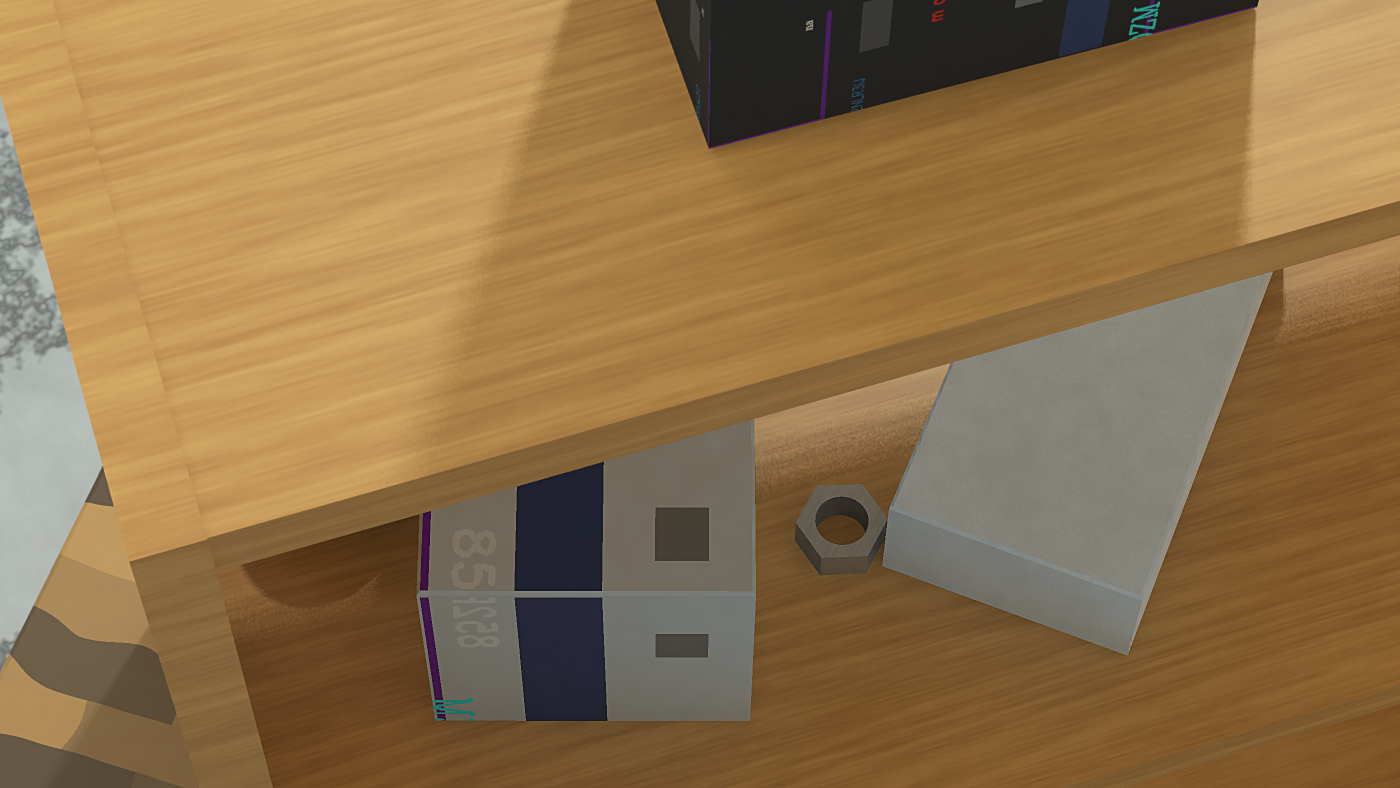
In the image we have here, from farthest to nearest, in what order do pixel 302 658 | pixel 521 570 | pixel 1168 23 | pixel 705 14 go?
pixel 302 658, pixel 521 570, pixel 1168 23, pixel 705 14

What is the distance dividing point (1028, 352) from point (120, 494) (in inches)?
12.42

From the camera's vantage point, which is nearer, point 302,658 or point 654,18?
point 654,18

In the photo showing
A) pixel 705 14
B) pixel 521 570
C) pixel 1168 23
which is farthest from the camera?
pixel 521 570

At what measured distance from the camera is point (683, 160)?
645 mm

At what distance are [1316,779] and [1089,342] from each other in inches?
11.79

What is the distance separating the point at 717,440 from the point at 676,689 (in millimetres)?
66

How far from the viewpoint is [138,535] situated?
61.0cm

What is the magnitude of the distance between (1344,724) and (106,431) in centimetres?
60.5

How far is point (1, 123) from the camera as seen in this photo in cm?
210.8

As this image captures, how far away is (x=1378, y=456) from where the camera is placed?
89.8 centimetres

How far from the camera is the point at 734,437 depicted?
2.684 feet

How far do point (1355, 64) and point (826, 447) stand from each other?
26.8cm

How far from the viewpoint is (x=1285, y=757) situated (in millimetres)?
1130

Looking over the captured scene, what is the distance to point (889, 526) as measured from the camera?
863 mm

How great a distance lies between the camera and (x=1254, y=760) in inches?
44.45

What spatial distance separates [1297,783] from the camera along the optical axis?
112.6cm

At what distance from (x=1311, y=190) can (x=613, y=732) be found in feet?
0.918

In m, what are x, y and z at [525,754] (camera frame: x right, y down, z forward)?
(-0.041, 0.085, 0.860)

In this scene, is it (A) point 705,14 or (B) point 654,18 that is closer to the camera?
(A) point 705,14

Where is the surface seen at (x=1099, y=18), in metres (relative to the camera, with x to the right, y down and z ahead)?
(0.071, -0.066, 0.646)

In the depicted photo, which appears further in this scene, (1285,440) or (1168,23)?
(1285,440)

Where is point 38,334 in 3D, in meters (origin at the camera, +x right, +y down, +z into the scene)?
(-0.370, -0.033, 2.044)
